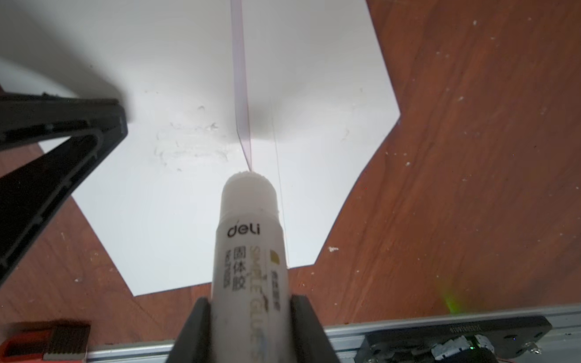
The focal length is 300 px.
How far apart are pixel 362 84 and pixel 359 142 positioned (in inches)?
1.28

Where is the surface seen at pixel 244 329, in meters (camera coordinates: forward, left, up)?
(0.080, 0.012, -0.035)

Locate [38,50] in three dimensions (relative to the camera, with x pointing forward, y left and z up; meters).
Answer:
(0.099, 0.098, 0.047)

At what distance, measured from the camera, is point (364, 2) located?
0.117 m

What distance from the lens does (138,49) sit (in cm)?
10.7

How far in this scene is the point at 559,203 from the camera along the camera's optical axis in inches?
9.44

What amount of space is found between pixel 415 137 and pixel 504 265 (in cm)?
17.9

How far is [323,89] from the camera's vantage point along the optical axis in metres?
0.138

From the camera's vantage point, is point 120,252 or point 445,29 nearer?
point 445,29

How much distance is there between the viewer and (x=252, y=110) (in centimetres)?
13.6

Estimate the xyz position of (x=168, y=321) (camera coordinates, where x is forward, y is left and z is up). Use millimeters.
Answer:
(239, 98, -103)

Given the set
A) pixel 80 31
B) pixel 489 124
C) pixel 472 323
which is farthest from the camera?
pixel 472 323

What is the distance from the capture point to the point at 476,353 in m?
0.313

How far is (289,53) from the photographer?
0.403 ft

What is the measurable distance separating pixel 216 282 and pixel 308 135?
8.5 centimetres

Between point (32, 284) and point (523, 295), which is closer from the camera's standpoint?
point (32, 284)

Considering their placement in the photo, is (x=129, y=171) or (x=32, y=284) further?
(x=32, y=284)

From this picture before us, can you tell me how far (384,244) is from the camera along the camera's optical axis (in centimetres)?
22.9

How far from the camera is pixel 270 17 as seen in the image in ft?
0.367

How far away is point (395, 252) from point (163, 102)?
0.192 m

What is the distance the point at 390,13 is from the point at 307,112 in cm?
5.2

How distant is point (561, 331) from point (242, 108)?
0.454m

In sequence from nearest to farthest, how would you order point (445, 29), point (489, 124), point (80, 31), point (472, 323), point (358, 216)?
point (80, 31)
point (445, 29)
point (489, 124)
point (358, 216)
point (472, 323)
